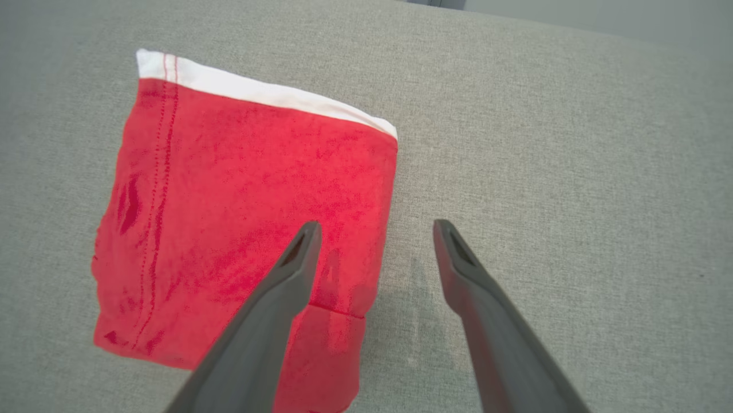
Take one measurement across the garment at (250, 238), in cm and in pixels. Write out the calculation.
Actual span ≈ 14.7 cm
Edges: (108, 207), (379, 267)
Apparent span = √((379 − 108)² + (267 − 207)²) = 278 px
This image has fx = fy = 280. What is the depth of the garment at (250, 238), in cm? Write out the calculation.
Distance = focal length × actual span ÷ apparent span = 280 × 14.7 ÷ 278 = 14.8 cm
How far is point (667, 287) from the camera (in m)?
0.185
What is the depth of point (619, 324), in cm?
17.8
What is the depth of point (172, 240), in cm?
14.2
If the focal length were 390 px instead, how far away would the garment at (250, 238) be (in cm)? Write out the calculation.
Distance = focal length × actual span ÷ apparent span = 390 × 14.7 ÷ 278 = 20.6 cm
